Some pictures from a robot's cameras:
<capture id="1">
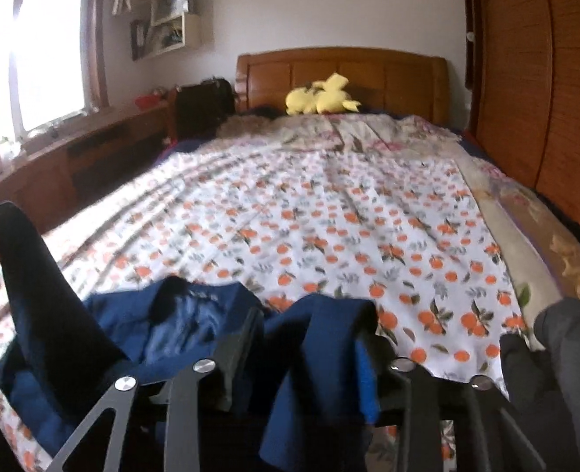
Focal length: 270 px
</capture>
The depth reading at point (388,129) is one hundred thirty-one centimetres.
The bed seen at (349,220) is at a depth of fifty-five centimetres.
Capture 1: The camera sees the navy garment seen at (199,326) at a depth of thirty-three centimetres.
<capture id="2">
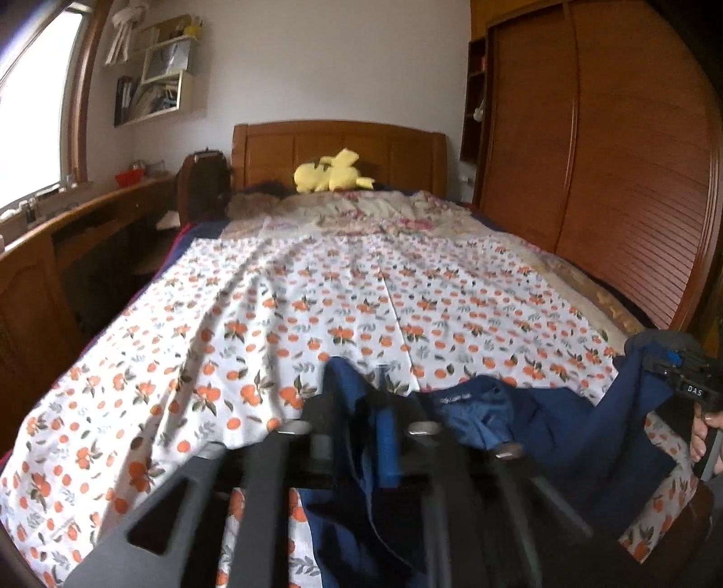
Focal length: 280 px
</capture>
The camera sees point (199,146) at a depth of one hundred fifty-one centimetres.
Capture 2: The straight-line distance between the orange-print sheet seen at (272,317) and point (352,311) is seventeen centimetres.
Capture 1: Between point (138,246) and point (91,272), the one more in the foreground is point (91,272).
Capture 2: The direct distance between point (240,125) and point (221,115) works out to twenty centimetres.
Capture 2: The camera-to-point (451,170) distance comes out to one hundred ninety-four centimetres.
